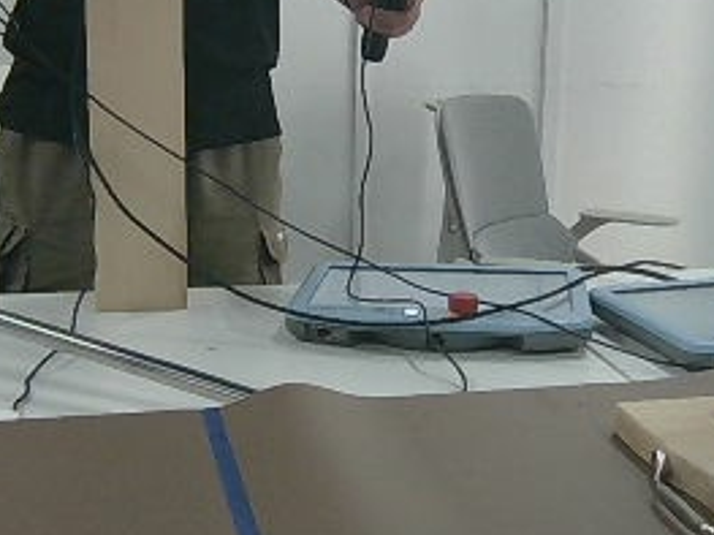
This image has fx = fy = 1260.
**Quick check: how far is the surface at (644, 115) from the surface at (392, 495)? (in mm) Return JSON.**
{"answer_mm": 2356}

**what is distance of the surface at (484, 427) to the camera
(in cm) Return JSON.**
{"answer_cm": 70.4}

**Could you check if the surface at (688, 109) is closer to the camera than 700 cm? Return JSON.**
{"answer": true}

